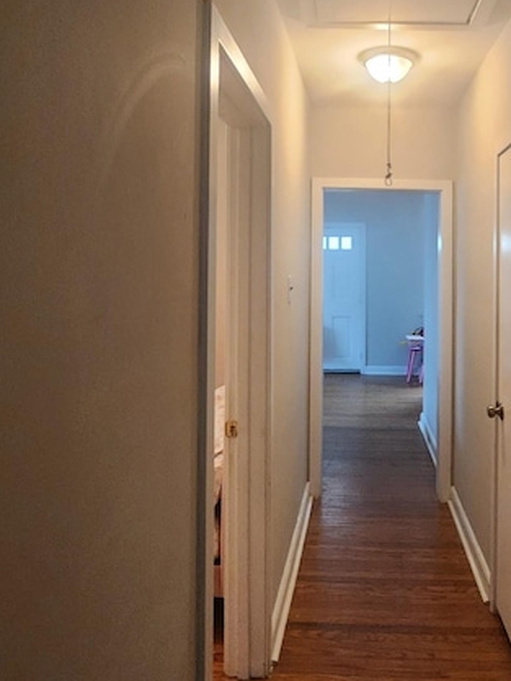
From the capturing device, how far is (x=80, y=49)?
2.30 ft

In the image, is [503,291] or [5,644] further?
[503,291]

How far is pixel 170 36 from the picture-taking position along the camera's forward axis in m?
0.99

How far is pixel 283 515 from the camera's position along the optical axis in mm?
2622

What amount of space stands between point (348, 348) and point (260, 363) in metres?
6.03

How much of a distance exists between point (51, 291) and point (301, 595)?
2404mm

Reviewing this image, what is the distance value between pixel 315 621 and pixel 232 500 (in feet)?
2.50

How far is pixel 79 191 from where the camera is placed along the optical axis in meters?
0.73

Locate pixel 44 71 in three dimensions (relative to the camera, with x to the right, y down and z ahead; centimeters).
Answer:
(-23, -30, 64)

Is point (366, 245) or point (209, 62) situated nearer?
point (209, 62)

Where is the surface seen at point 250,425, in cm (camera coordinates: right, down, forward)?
(0, 29, 214)

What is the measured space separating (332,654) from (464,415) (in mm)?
1486

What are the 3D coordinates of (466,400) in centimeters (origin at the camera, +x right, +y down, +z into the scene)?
(123, 34, 312)

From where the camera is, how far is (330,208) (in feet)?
25.1

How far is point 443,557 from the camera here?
296 centimetres

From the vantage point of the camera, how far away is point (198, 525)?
4.24 feet

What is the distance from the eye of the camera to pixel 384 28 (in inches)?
87.2

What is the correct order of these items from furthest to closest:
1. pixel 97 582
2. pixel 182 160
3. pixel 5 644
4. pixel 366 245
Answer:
pixel 366 245 → pixel 182 160 → pixel 97 582 → pixel 5 644

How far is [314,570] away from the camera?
115 inches

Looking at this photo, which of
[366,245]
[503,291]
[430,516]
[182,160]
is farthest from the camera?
[366,245]

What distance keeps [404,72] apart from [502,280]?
46.8 inches

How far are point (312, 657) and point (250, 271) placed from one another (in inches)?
59.2
